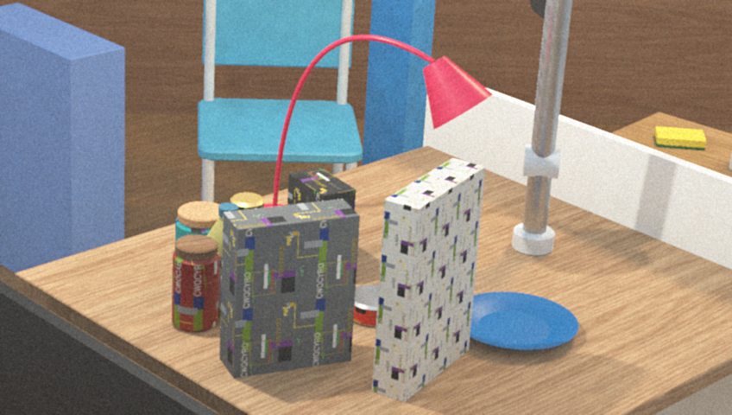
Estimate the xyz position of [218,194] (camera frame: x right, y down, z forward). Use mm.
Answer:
(-466, -42, 5466)

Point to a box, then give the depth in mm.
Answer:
(287, 287), 2415 mm

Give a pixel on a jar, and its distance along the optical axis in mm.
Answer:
(195, 284), 2523 mm

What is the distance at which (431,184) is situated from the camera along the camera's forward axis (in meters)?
2.370

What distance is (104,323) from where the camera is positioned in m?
2.570

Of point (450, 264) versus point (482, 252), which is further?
point (482, 252)

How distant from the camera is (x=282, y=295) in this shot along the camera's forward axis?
2.417m

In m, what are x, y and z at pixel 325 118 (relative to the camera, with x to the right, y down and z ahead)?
(-0.112, -0.250, 4.830)

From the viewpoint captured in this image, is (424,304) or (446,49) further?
(446,49)

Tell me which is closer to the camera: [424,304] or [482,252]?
[424,304]

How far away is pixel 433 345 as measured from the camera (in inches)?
96.17

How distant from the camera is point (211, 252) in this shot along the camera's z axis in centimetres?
251.8

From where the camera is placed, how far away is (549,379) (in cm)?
249.2

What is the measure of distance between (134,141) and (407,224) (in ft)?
11.962

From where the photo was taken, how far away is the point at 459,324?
2.505m

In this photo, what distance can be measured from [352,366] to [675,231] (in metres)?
0.738

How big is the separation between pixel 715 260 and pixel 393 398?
759 millimetres

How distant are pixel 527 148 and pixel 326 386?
623mm

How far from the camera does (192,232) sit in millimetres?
2627
